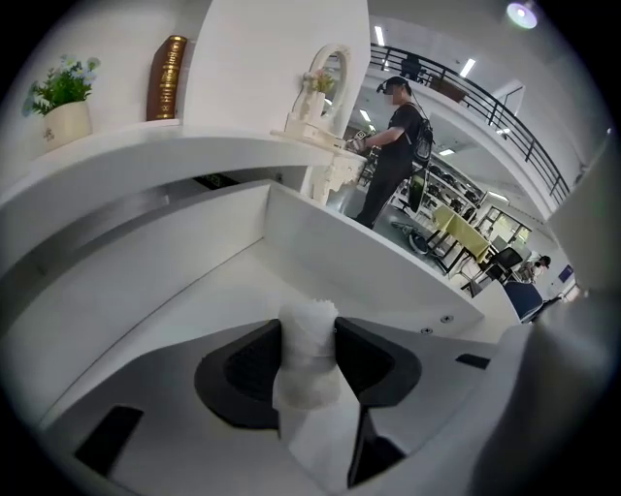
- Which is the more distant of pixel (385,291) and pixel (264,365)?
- That's pixel (385,291).
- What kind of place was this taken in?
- A large indoor room with an upper balcony
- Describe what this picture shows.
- A gripper holds something white over an open white drawer, while a person in dark clothes and a cap stands in the large room behind.
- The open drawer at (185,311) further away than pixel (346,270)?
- No.
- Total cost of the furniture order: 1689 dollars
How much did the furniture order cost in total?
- The furniture order cost 1689 dollars in total.
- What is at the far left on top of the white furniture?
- A small potted plant
